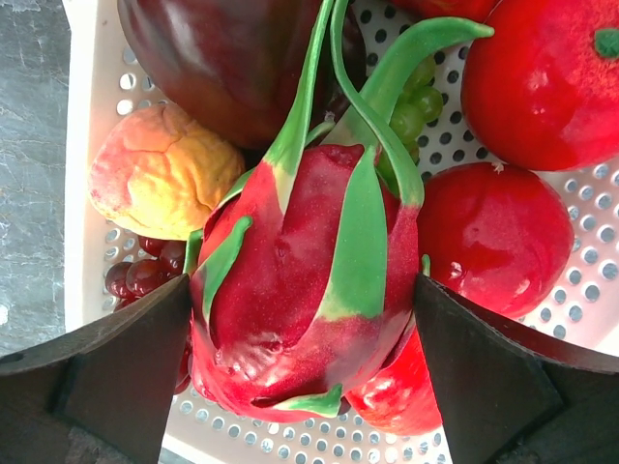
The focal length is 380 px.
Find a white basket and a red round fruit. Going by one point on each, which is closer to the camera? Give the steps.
White basket: pixel (578, 313), depth ~ 16.3 cm
Red round fruit: pixel (147, 275), depth ~ 19.3 cm
Compare the depths: 16.3 < 19.3
Closer: white basket
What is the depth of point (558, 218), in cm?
15.9
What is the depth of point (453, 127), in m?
0.21
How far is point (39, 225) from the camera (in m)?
0.30
